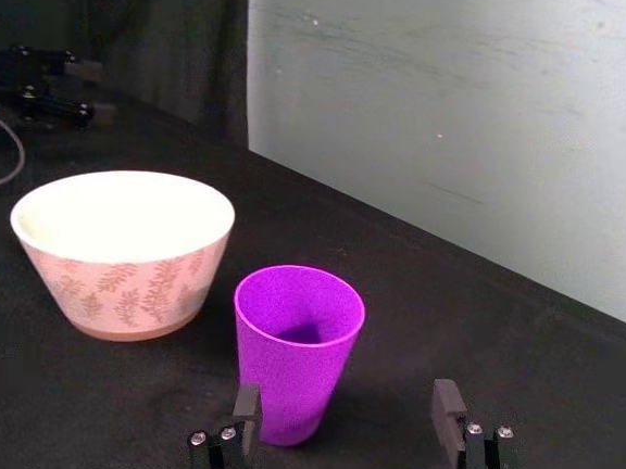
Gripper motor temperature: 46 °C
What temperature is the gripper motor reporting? The gripper motor is reporting 46 °C.
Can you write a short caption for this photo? A cup and a bowl stand on a dark surface in front of a robot's gripper.
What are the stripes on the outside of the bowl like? The bowl doesn't have stripes; its outside is decorated with a leaf pattern.
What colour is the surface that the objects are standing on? Black
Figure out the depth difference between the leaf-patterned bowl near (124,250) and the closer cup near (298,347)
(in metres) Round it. The leaf-patterned bowl near (124,250) is farther by 0.15 m.
